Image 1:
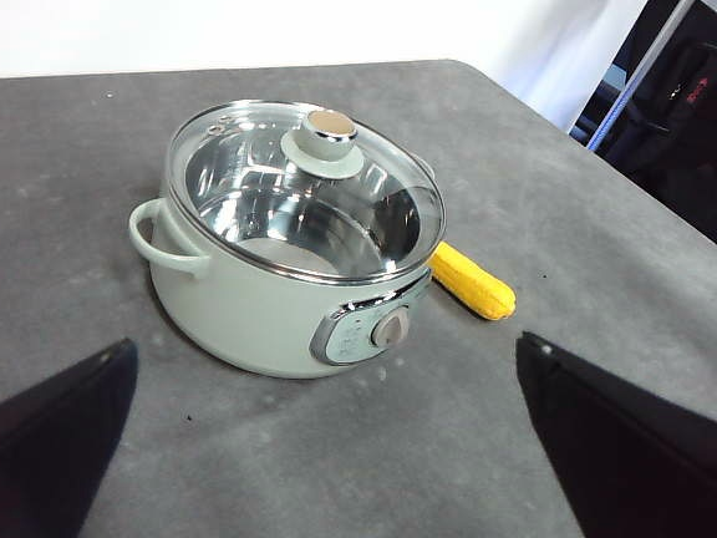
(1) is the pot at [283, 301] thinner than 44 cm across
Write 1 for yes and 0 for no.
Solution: 1
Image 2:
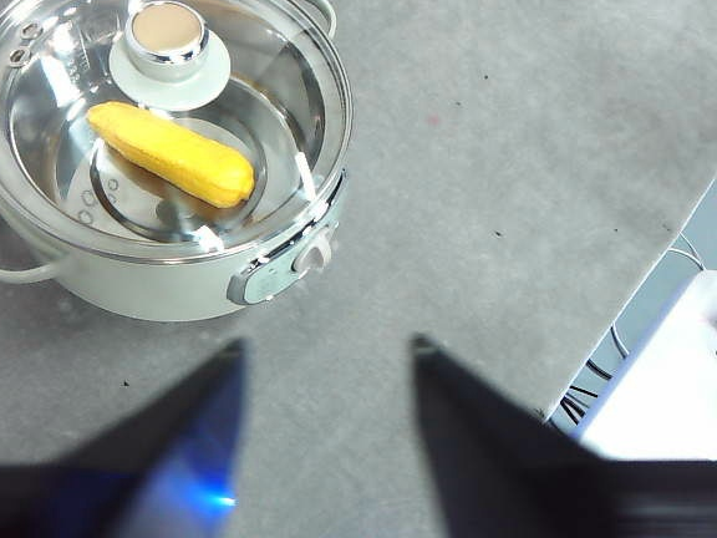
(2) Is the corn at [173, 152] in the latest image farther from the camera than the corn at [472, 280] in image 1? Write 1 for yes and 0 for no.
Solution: 0
